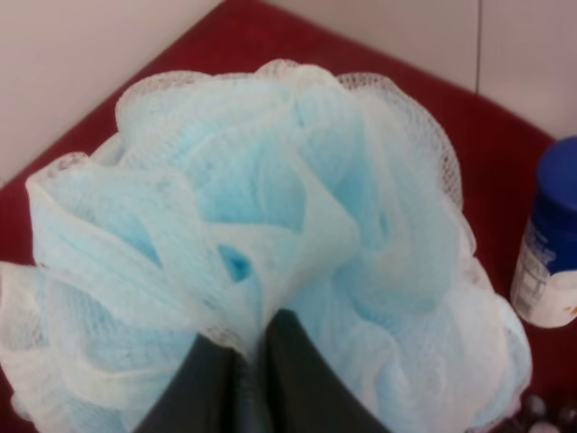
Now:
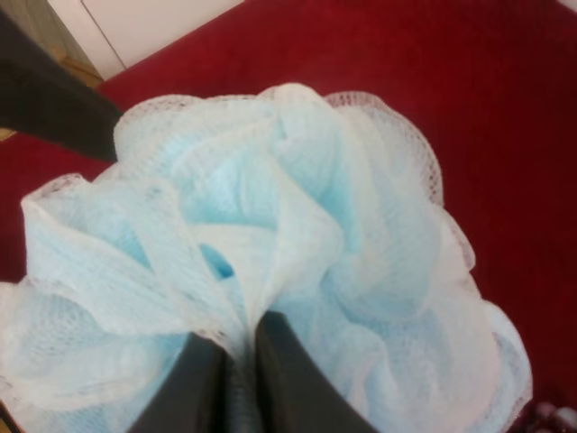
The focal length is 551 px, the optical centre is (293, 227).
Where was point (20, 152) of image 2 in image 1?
out of view
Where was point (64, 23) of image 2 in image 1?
out of view
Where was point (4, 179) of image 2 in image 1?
out of view
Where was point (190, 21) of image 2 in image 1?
[65, 127]
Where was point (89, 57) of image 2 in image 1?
out of view
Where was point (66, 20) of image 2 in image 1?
out of view
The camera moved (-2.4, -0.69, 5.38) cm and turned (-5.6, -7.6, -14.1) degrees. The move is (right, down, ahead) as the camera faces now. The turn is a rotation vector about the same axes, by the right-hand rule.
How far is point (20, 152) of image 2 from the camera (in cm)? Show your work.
Same point in image 1: out of view, so can't triangulate
Estimated depth: about 57.8 cm
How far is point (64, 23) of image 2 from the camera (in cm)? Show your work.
Same point in image 1: out of view, so can't triangulate
Estimated depth: about 61.5 cm
